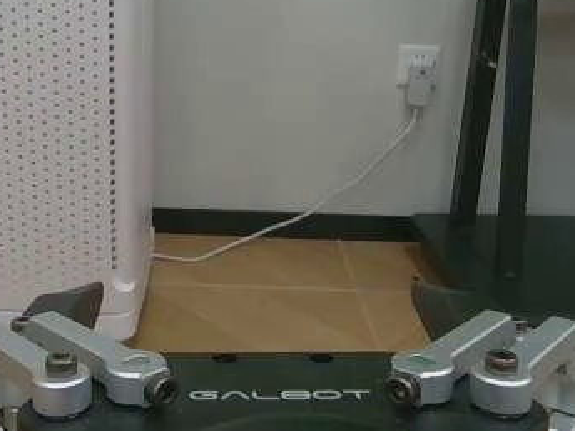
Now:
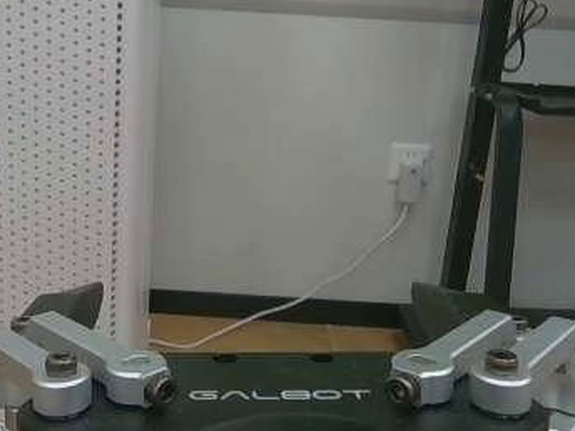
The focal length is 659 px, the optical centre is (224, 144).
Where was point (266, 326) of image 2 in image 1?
[273, 241]
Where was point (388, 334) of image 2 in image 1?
[401, 248]
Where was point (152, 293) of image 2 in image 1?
[155, 211]
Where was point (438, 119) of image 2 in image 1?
[447, 18]
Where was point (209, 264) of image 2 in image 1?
[215, 180]
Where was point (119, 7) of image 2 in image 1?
out of view
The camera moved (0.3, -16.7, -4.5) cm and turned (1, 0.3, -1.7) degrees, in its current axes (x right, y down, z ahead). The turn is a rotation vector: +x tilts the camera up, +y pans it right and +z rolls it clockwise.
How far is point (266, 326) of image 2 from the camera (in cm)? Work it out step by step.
Same point in image 1: (273, 241)
Lens distortion: small
Corrected for the turn = (273, 241) rotated by (-1, -0.3, 1.7) degrees = (267, 254)
Shift in y = 254 − 326 = -72 px
Pixels from centre = 254 − 144 = 110 px
Depth = (focal length × move down − pixels from centre × move ahead) / shift = (659 × (-16.7) − 110 × (-4.5)) / (-72) = (-11005.3 − (-495)) / (-72) = -10510.3 / (-72) = 146.0 cm
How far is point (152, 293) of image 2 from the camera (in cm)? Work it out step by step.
Same point in image 1: (155, 211)
Lens distortion: small
Corrected for the turn = (155, 211) rotated by (-1, -0.3, 1.7) degrees = (149, 221)
Shift in y = 221 − 293 = -72 px
Pixels from centre = 221 − 144 = 77 px
Depth = (focal length × move down − pixels from centre × move ahead) / shift = (659 × (-16.7) − 77 × (-4.5)) / (-72) = (-11005.3 − (-346.5)) / (-72) = -10658.8 / (-72) = 148.0 cm
